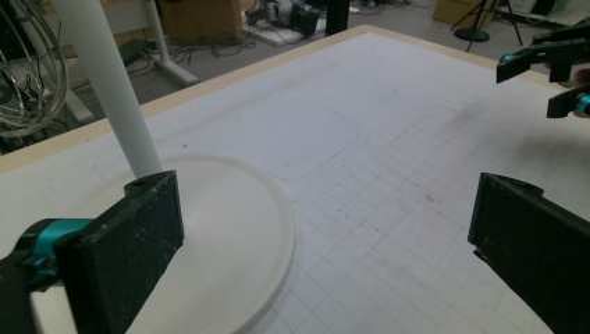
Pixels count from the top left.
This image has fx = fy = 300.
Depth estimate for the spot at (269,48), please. Roughly 226.2 cm
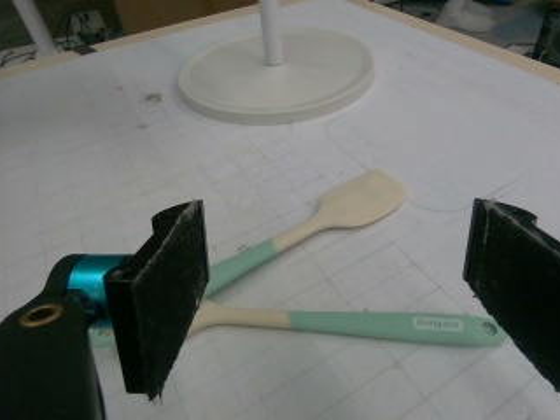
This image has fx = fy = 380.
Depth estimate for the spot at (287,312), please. Roughly 19.7 cm
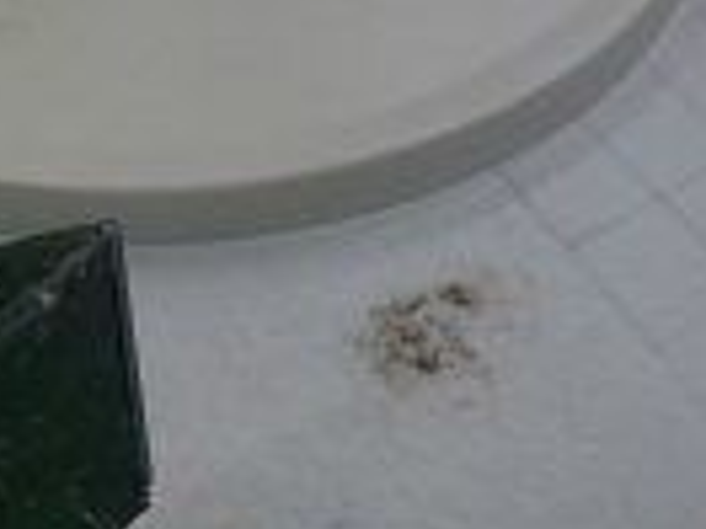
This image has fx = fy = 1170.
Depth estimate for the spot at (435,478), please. Roughly 17.2 cm
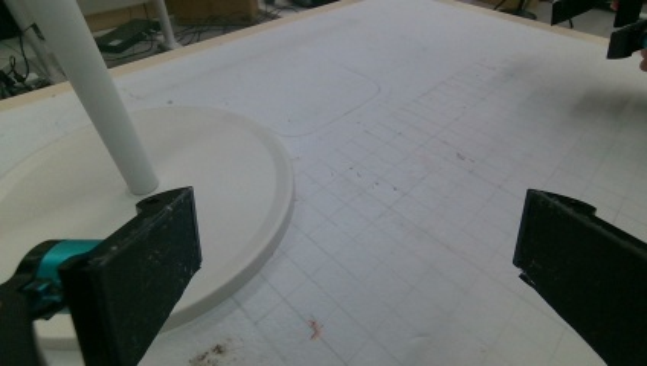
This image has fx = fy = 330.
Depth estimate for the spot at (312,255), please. Roughly 20.8 cm
